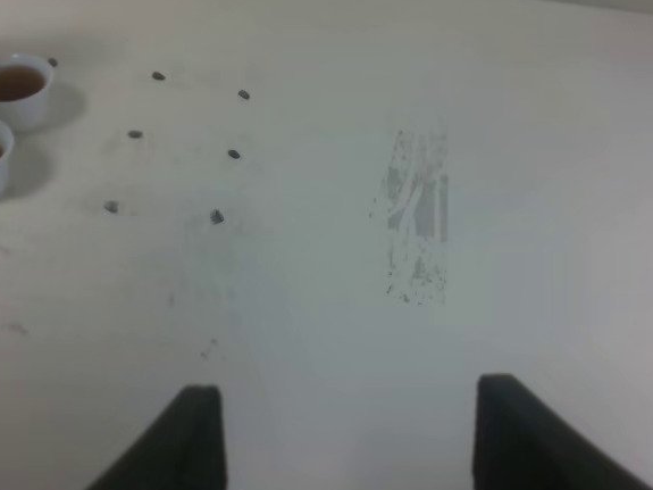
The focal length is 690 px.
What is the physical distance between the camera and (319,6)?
2.140ft

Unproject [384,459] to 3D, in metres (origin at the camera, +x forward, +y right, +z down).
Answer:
(0.379, 0.031, 0.117)

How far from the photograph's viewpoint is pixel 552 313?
453mm

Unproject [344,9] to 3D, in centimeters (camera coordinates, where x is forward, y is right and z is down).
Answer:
(65.2, 1.7, -22.2)

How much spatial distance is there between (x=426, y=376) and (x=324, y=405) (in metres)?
0.065

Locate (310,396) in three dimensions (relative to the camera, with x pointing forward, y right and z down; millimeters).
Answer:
(398, -9, 87)

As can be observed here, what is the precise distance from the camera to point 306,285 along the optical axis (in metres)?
0.446

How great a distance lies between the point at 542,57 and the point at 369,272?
12.15 inches

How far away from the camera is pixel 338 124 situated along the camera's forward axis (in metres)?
0.549

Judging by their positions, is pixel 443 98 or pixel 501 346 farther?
pixel 443 98

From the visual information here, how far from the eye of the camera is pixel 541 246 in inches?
19.25

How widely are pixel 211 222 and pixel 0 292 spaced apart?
13.6cm

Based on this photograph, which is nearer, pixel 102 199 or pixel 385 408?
pixel 385 408

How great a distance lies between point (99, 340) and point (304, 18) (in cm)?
36.7

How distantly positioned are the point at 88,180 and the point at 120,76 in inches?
4.57

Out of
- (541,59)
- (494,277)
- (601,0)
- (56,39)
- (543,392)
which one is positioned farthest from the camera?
(601,0)

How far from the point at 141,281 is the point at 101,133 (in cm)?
14.2

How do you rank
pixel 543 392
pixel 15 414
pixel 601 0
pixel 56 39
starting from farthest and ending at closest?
pixel 601 0 → pixel 56 39 → pixel 543 392 → pixel 15 414

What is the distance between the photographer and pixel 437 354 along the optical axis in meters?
0.425

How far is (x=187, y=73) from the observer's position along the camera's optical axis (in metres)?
0.570

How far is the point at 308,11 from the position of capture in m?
0.645

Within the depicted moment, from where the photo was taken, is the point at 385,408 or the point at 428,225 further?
the point at 428,225

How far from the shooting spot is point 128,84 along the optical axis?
0.553m
